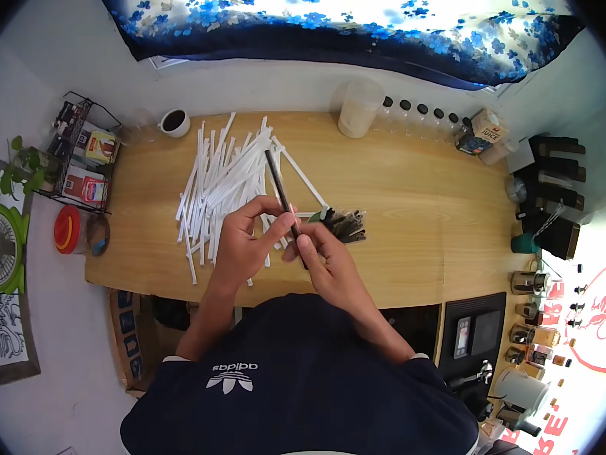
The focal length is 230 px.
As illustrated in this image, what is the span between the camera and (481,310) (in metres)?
0.523

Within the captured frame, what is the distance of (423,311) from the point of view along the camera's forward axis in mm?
1249

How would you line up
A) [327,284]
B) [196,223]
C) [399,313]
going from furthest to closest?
[399,313] > [196,223] > [327,284]

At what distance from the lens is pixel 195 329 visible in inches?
12.44

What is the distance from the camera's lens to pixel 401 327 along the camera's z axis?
1.225m

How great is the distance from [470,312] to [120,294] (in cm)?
120.5

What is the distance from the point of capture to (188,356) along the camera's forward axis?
0.309 meters

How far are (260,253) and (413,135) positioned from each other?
0.625m

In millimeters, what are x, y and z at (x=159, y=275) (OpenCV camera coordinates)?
(-406, 133, 558)

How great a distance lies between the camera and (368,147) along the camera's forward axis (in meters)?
0.621

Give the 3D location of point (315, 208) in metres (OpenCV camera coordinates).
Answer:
(0.030, -0.048, 0.585)

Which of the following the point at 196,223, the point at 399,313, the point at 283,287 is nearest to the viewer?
the point at 283,287

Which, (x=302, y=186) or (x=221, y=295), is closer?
(x=221, y=295)

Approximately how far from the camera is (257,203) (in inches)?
11.18

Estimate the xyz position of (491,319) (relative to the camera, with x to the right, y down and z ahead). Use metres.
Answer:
(0.601, 0.283, 0.512)

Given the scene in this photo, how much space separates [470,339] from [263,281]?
0.632m

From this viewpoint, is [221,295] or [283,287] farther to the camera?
[283,287]

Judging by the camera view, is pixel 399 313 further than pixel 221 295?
Yes

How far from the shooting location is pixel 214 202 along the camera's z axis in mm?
559

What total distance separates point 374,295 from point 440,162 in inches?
18.05

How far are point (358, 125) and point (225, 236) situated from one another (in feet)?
1.553

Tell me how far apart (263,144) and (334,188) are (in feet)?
0.715

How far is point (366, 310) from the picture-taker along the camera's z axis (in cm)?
30.5
